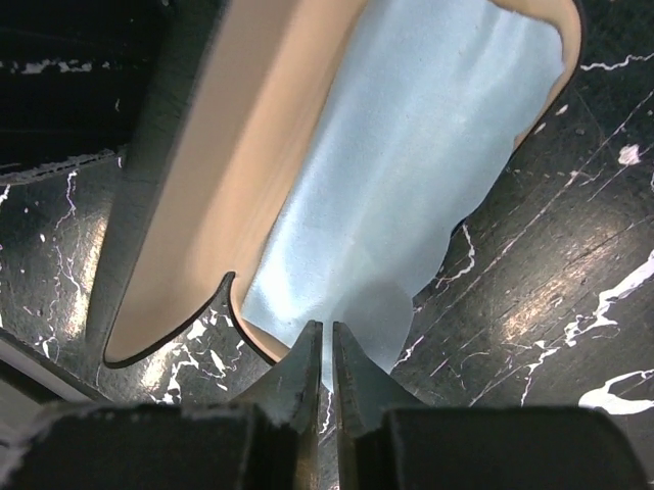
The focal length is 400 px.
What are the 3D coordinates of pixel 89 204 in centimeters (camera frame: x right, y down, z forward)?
(-11.7, -2.2, 19.2)

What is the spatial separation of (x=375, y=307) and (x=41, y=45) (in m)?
0.133

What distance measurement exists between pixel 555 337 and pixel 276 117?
140 millimetres

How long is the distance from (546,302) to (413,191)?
0.232ft

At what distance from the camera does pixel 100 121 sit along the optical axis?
0.097 metres

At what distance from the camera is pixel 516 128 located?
5.16 inches

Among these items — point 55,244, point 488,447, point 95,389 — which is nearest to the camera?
point 488,447

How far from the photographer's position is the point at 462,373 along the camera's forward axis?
7.11 inches

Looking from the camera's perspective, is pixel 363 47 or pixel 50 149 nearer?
pixel 50 149

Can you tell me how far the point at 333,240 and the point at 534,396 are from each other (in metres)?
0.115

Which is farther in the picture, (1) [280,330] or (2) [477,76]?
(1) [280,330]

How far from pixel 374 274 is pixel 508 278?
0.172 ft

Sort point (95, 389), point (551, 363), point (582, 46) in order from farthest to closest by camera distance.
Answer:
point (95, 389), point (551, 363), point (582, 46)

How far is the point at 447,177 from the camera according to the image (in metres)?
0.140

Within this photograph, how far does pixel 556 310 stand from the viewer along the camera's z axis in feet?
0.517

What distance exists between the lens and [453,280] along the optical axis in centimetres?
16.3

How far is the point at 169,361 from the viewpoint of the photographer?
0.735 feet

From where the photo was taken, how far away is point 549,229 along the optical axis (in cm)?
14.5

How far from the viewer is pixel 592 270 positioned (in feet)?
0.484

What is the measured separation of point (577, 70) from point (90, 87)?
137 mm

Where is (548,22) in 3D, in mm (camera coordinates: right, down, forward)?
(66, -68, 119)

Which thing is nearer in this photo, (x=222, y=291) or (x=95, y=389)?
(x=222, y=291)

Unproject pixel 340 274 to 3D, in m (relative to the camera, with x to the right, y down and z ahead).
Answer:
(0.004, 0.010, 0.163)
